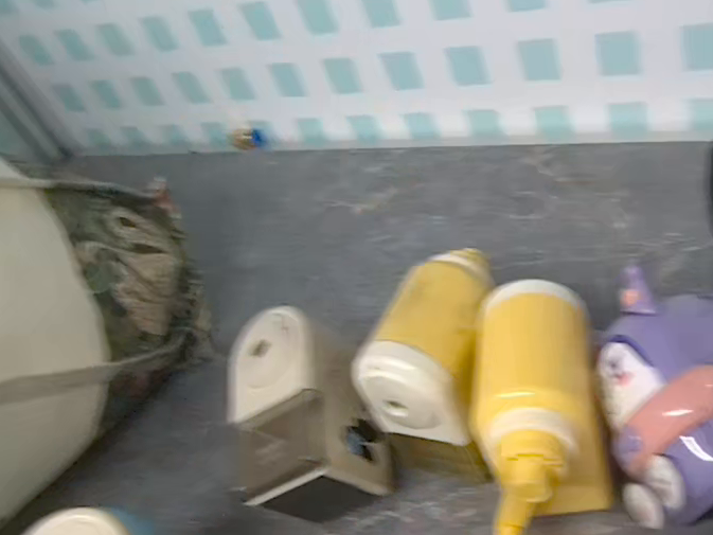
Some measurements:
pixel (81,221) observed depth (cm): 46.6
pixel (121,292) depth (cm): 46.3
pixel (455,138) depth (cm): 62.2
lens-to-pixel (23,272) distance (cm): 42.3
